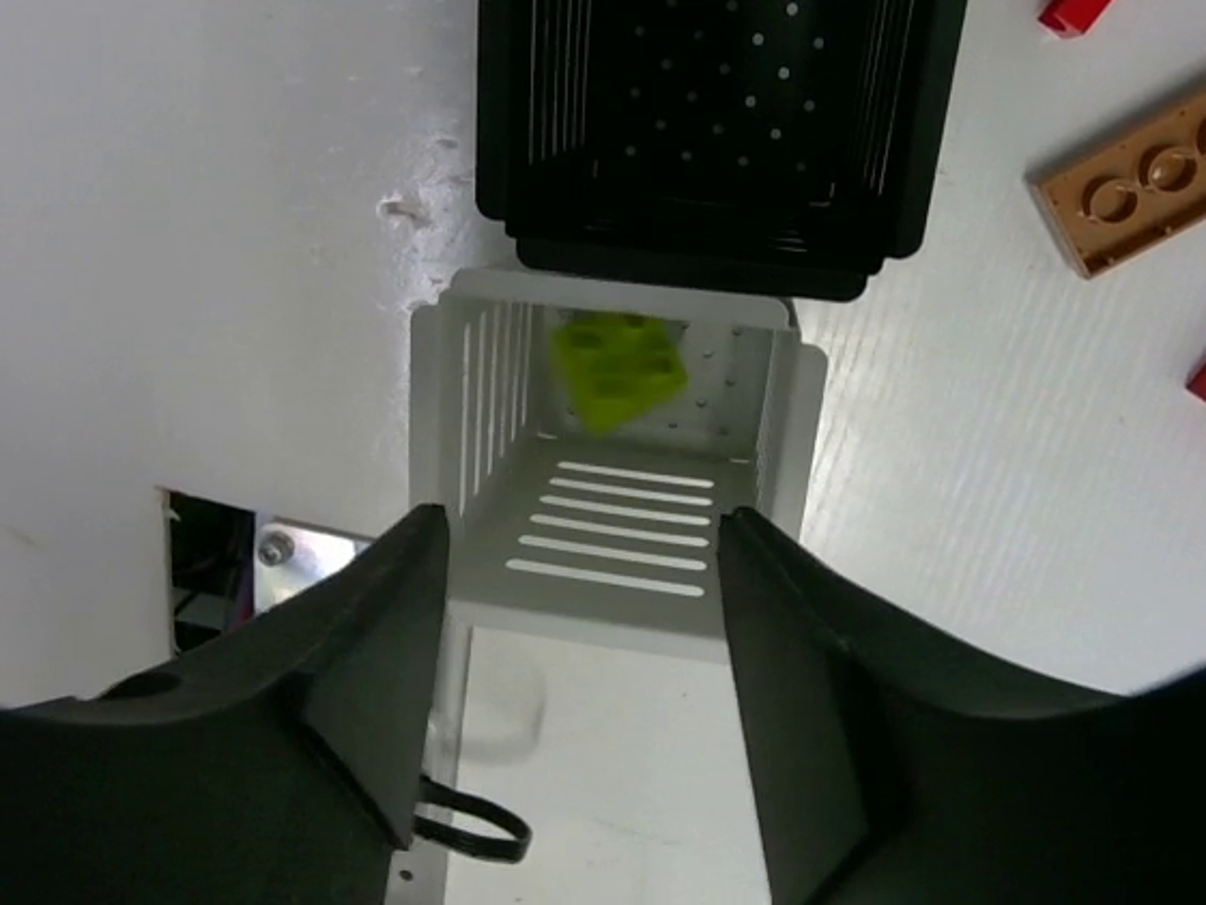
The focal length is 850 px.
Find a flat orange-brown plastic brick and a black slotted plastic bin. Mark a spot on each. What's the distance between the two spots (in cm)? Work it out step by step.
Flat orange-brown plastic brick: pixel (1153, 170), depth ≈ 23.3 cm
Black slotted plastic bin: pixel (712, 87), depth ≈ 24.9 cm
Offset across the image ≈ 12.4 cm
Depth offset = 24.9 - 23.3 = 1.6 cm
Straight-line distance = √(offset across the image² + depth offset²) = √(12.4² + 1.6²) = 12.5 cm
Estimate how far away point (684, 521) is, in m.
0.255
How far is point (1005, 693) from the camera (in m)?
0.068
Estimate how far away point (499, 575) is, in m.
0.221
